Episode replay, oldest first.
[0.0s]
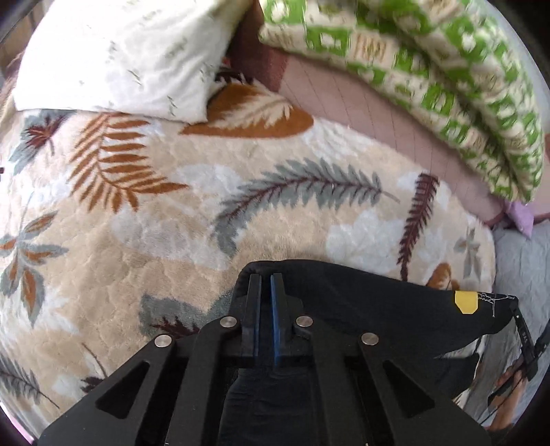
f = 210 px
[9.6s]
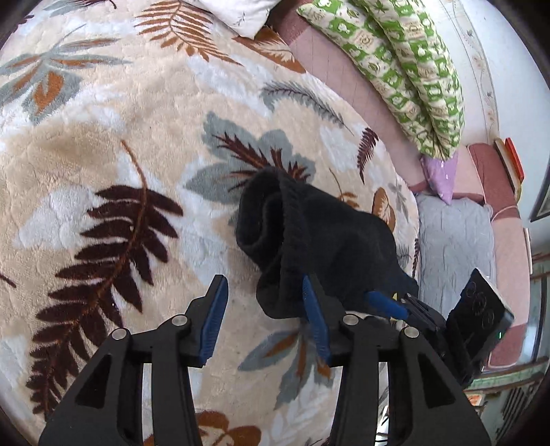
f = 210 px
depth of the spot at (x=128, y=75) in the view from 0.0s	0.147 m
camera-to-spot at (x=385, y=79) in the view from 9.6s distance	0.293 m
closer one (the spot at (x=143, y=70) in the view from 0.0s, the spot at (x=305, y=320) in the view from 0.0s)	the spot at (x=305, y=320) in the view from 0.0s
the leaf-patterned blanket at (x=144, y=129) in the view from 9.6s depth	0.134 m
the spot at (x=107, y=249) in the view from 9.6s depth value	0.104 m
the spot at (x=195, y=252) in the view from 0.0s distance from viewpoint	0.186 m
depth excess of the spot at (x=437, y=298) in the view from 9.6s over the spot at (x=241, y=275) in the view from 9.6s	0.306 m
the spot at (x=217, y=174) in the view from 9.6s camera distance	0.176 m
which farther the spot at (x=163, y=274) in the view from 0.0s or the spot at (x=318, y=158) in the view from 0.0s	the spot at (x=318, y=158) in the view from 0.0s
